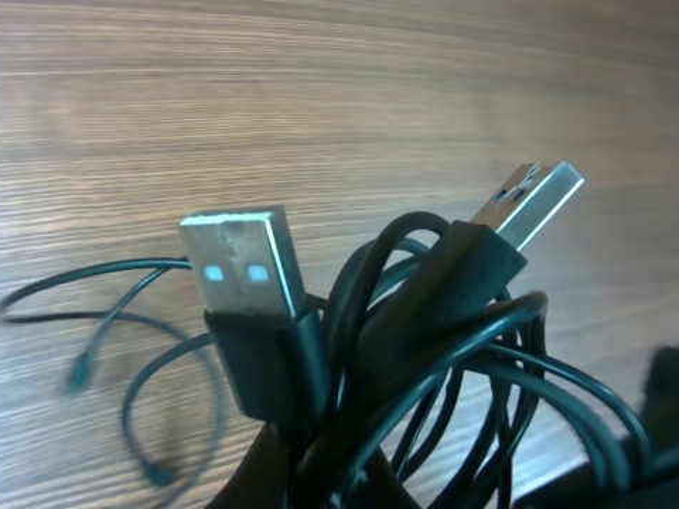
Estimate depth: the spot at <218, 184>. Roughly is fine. approx. 12 in
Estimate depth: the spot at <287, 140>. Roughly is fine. approx. 13 in
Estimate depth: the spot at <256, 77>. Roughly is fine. approx. 13 in
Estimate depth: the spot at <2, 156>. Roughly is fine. approx. 10 in
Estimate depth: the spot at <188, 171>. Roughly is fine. approx. 11 in
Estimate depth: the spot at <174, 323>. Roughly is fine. approx. 10 in
